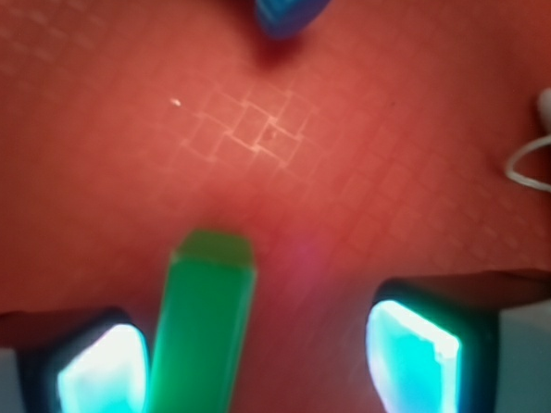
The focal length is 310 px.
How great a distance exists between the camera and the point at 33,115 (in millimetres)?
70

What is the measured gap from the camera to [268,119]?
7.7 cm

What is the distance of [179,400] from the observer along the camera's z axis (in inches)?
2.02

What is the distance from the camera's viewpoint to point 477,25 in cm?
8.4

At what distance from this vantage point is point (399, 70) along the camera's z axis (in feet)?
0.267

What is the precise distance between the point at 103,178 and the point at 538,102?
121mm

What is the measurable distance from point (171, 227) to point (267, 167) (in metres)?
0.028

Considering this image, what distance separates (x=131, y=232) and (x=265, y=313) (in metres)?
0.040

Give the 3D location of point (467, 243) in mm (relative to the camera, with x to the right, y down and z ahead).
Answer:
(54, 10, 85)

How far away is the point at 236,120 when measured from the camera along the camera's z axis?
76 mm

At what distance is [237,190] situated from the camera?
76 mm

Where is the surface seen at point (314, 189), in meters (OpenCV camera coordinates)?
(0.010, -0.004, 0.079)

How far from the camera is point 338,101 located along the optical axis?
79mm

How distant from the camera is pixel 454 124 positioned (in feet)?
0.275

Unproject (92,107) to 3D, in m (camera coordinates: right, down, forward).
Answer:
(-0.045, -0.024, 0.071)

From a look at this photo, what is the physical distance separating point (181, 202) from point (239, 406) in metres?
0.057

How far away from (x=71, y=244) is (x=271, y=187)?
2.04 inches

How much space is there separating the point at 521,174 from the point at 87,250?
121mm
